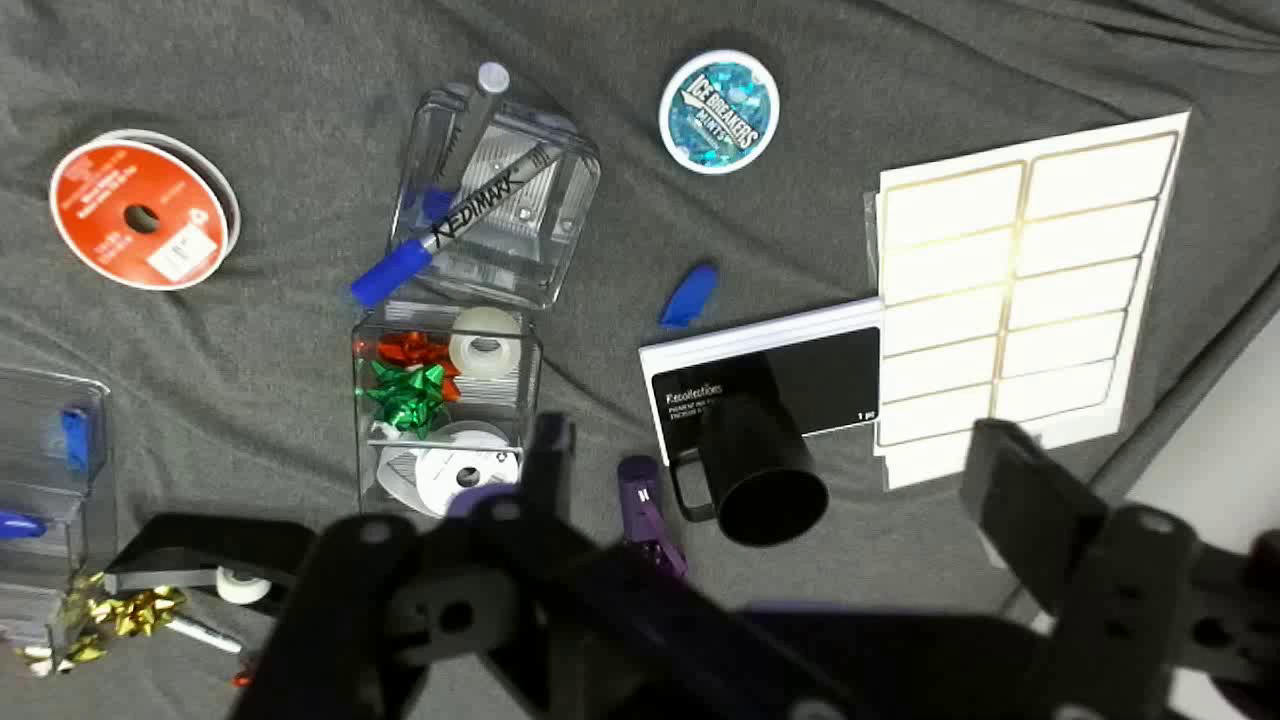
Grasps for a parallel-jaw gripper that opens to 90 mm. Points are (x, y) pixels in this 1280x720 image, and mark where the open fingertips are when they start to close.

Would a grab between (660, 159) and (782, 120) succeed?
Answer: Yes

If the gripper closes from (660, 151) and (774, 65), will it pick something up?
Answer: Yes

